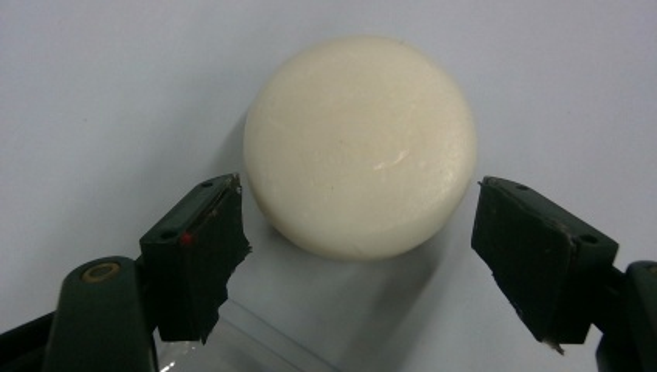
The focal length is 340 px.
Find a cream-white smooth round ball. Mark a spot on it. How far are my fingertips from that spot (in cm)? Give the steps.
Where the fingertips would meet: at (357, 208), depth ~ 11.4 cm
Cream-white smooth round ball: at (361, 138), depth ~ 9.0 cm
Ahead = object depth - fingertip depth = 9.0 - 11.4 = -2.4 cm
Right of the fingertips ~ -0.1 cm
Down from the fingertips ~ -2.0 cm
Straight-line distance = sqrt(ahead**2 + right**2 + down**2) = sqrt((-2.4)**2 + (-0.1)**2 + (-2.0)**2) = 3.1 cm
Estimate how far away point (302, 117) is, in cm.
9.2
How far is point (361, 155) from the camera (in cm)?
9.0
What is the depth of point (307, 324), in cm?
11.7
